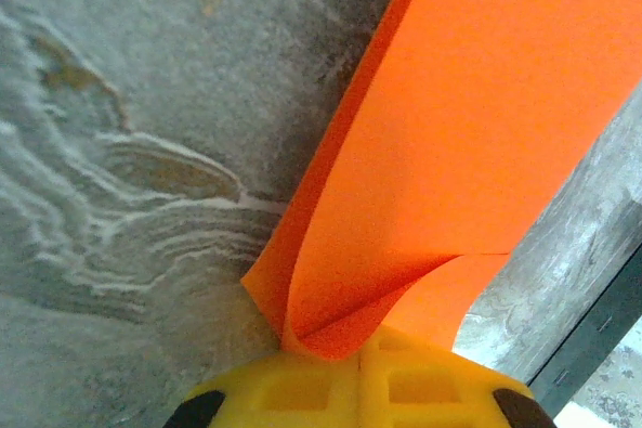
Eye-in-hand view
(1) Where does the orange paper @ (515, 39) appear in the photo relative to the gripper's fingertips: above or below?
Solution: Above.
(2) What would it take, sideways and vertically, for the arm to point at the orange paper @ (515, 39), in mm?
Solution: Right by 25 millimeters, up by 64 millimeters.
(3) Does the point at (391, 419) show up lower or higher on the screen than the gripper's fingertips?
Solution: Lower.
